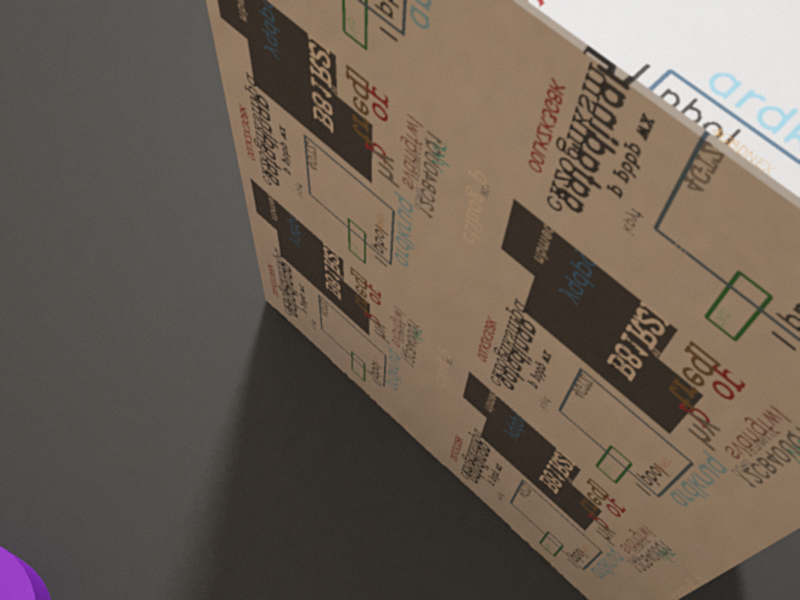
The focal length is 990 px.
| foreground pick, pixel (393, 367) vs pixel (718, 268) | pixel (718, 268) |
| closer: pixel (723, 555) or pixel (299, 458) | pixel (723, 555) |
| pixel (718, 268) → pixel (612, 367) length | 2 inches |
| distance camera to pixel (674, 388) | 7 inches |
| pixel (527, 467) distance from viewpoint | 11 inches |
